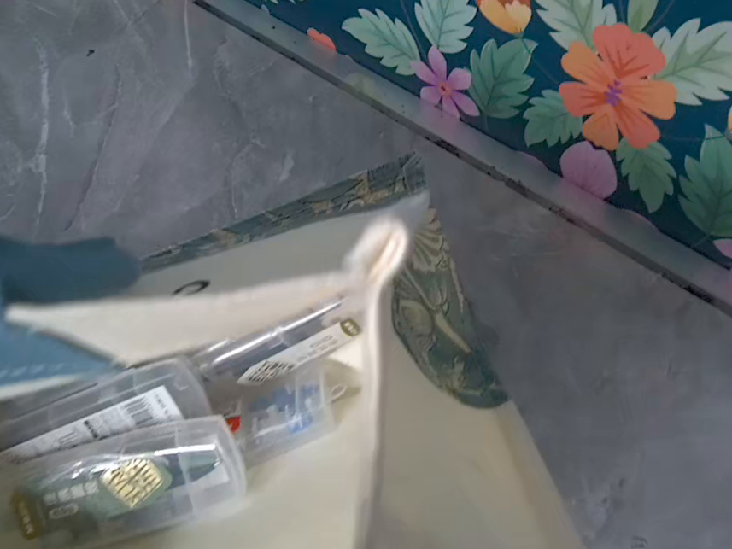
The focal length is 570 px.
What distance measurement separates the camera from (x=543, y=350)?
342 millimetres

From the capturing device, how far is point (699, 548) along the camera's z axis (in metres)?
0.29

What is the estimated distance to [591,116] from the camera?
1.094ft

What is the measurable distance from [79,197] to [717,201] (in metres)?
0.43

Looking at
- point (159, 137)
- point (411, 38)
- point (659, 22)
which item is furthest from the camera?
point (159, 137)

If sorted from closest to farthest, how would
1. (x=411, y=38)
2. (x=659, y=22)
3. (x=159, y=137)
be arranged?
(x=659, y=22) → (x=411, y=38) → (x=159, y=137)

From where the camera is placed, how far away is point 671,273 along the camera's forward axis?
35.1 centimetres

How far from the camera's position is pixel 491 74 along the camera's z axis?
0.37 meters

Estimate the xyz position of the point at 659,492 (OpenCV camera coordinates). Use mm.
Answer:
(158, 108, 301)

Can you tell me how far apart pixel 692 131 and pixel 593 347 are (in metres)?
0.12

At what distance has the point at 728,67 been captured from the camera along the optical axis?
0.26 m

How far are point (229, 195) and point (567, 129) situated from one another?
23.8 cm

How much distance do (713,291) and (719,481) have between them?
10.6 centimetres

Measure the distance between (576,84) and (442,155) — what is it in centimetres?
11.3

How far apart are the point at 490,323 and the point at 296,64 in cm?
25.9

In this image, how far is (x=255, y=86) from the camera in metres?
0.47

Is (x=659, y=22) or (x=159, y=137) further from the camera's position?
(x=159, y=137)

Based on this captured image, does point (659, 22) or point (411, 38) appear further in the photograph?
point (411, 38)

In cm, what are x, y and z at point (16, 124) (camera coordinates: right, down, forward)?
(-28.6, -11.6, 48.7)

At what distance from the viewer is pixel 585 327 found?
0.34m

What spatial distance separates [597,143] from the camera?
13.60 inches

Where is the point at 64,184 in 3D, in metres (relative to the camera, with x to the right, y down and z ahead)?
(-0.230, -0.065, 0.453)
